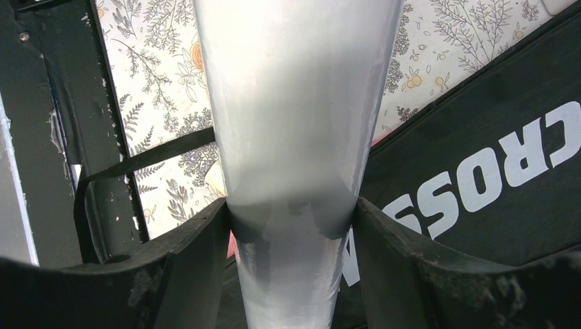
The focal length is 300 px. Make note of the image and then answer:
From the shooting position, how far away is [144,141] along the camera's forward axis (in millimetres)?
329

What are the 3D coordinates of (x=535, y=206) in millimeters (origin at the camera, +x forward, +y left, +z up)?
(276, -228, -37)

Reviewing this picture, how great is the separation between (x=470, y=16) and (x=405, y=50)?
0.08 meters

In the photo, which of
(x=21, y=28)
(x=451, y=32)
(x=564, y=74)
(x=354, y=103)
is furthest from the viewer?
(x=21, y=28)

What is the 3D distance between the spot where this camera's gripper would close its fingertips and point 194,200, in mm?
206

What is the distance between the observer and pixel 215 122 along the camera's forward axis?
102 millimetres

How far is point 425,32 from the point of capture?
0.32 metres

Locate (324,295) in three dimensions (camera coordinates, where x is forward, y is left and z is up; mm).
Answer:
(158, -17, -68)

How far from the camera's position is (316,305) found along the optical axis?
0.522 feet

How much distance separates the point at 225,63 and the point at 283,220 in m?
0.06

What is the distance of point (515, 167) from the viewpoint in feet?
0.90

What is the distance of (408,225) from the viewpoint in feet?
0.90

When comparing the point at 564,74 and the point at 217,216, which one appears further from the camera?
the point at 564,74

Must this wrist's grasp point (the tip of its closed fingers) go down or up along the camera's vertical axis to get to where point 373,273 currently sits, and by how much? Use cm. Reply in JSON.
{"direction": "down", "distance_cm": 2.1}

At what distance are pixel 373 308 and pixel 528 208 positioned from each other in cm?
25.3

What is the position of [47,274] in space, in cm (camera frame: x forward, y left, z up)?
(4.2, 3.5, -1.5)

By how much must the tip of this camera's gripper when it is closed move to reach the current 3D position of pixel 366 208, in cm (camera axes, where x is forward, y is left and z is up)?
(-2.2, -3.2, 0.1)

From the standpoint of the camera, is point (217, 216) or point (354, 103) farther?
point (217, 216)

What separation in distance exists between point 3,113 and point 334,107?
426mm

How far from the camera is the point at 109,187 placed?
1.076 ft

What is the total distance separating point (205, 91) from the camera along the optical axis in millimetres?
328

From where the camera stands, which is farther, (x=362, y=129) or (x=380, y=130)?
(x=380, y=130)

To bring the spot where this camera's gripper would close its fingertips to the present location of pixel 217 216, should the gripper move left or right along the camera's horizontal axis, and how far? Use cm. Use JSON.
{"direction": "left", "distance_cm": 3.0}

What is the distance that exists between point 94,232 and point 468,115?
0.40m

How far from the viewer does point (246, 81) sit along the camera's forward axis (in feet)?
0.27

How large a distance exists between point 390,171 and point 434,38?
0.521 ft

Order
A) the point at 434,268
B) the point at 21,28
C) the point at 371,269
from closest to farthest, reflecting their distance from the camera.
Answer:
the point at 434,268 → the point at 371,269 → the point at 21,28
